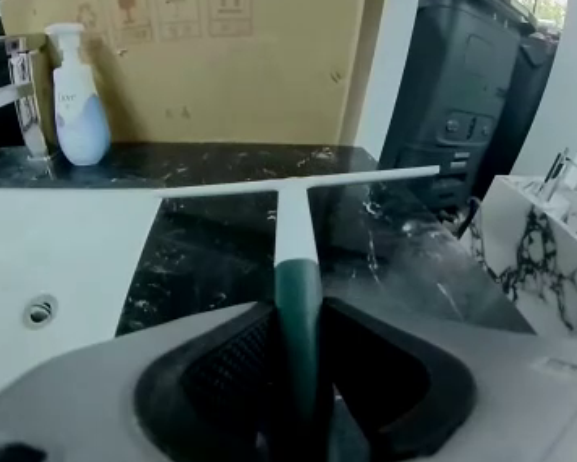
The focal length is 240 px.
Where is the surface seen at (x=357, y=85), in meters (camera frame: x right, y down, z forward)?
(0.179, -0.369, 0.543)

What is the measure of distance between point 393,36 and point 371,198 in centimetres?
46.9

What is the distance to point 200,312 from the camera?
0.146m

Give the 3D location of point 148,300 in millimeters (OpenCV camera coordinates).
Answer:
(-89, 47, 147)

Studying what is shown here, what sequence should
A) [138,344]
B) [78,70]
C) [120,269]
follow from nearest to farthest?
[138,344] → [120,269] → [78,70]

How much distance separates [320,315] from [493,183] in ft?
2.248

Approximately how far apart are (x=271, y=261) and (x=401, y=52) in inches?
23.70

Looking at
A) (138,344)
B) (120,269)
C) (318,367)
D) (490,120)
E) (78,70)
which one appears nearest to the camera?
(138,344)

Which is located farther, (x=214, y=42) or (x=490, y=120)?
(x=490, y=120)

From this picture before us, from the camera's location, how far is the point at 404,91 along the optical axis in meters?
0.683

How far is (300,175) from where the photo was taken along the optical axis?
294 mm

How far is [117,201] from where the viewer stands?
218mm

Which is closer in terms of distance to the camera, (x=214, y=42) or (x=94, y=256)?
(x=94, y=256)

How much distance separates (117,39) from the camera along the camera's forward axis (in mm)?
203

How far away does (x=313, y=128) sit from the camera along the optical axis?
0.350 m

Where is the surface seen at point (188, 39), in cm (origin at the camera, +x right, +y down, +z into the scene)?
(-12.0, -21.9, 22.1)

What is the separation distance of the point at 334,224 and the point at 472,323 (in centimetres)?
13.9

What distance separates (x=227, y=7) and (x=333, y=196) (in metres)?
0.247

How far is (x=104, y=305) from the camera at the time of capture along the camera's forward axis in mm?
139

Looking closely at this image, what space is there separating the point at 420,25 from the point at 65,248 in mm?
958

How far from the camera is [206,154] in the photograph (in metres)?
0.310

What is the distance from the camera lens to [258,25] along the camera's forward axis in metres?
0.218

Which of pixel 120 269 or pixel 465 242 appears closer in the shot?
pixel 120 269
